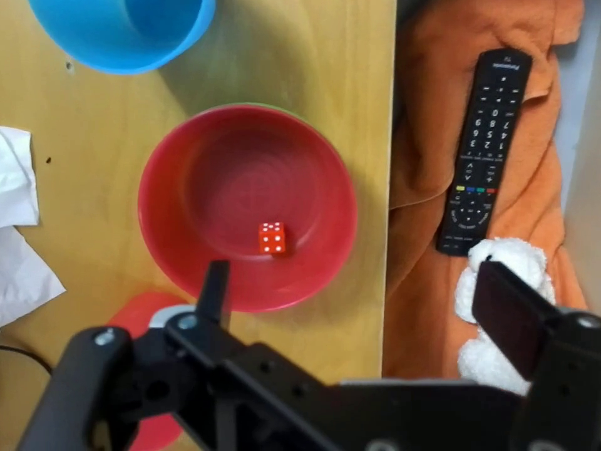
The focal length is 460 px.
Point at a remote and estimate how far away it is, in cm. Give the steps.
Position in the image: (486, 150)
Edge pixels: (457, 256), (507, 49)
Size in the image = √((507 - 457)² + (256 - 49)²) = 213 px
Real size ≈ 21.3 cm
Depth = focal length × real size / size in the image = 460 × 21.3 / 213 = 46.0 cm
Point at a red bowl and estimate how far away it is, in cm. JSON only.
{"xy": [298, 282], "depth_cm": 27.6}
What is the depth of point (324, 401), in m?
0.080
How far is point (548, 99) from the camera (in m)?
0.461
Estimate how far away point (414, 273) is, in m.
0.518
